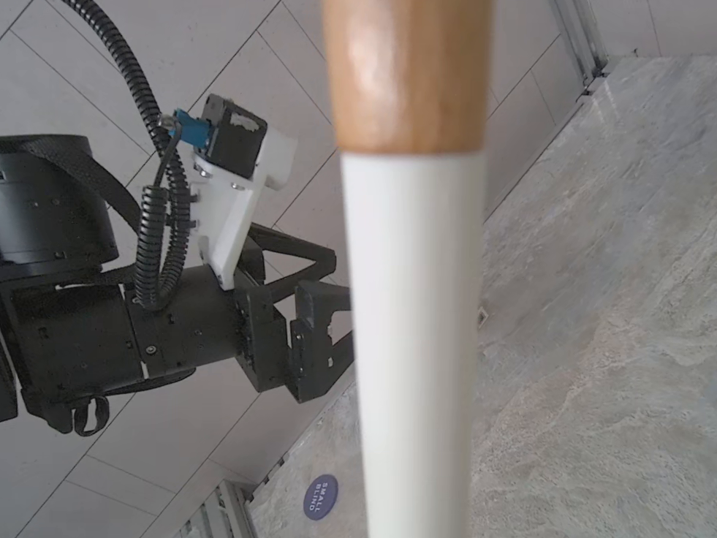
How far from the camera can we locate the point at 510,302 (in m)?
0.519

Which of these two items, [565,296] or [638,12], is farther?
[638,12]

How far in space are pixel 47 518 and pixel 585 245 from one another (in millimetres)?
692

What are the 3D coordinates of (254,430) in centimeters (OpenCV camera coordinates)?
(-14.1, 21.1, 67.7)

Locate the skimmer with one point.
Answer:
[411, 362]

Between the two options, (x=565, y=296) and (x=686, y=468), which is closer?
(x=686, y=468)

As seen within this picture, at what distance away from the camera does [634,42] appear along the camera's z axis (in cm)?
62.1

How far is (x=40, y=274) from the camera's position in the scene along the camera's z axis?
0.282m

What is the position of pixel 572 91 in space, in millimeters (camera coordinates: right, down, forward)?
(299, -223, 695)

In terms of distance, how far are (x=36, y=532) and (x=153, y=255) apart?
51.9 centimetres

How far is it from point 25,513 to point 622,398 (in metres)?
0.672

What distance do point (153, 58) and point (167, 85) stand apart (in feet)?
0.076

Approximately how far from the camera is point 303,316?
12.14 inches

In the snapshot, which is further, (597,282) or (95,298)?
(597,282)

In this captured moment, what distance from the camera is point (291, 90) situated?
594 millimetres

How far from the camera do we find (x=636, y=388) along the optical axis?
1.202 ft

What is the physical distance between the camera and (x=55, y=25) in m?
0.516

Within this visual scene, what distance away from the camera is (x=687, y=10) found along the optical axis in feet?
1.766
